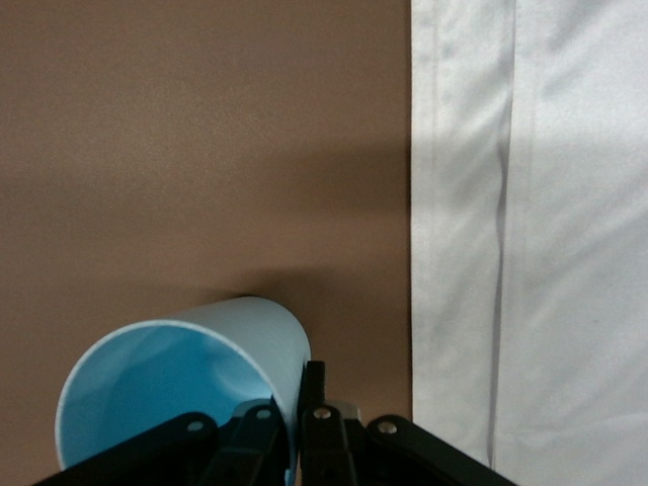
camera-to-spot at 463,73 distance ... 17.0 cm.
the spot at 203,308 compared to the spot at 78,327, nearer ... The spot at 203,308.
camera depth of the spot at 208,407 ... 18.6 cm.
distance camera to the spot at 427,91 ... 17.2 cm.
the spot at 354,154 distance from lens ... 17.9 cm.
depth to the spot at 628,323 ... 19.8 cm.
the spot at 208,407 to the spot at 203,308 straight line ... 5.6 cm.
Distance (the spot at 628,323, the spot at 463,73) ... 15.0 cm.
